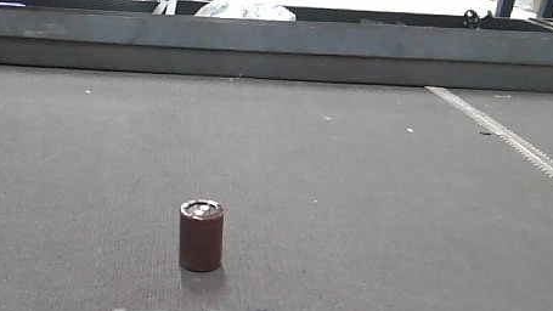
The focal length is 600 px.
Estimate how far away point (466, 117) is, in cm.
77.4
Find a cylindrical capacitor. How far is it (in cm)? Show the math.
Pixel: (202, 236)
Edge pixels: (200, 271), (202, 200)
Size in pixels = √((202 - 200)² + (271 - 200)²) = 71 px
Actual size ≈ 4.9 cm
Depth = focal length · actual size / size in pixels = 600 · 4.9 / 71 = 41.4 cm
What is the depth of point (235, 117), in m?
0.724
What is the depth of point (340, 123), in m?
0.723
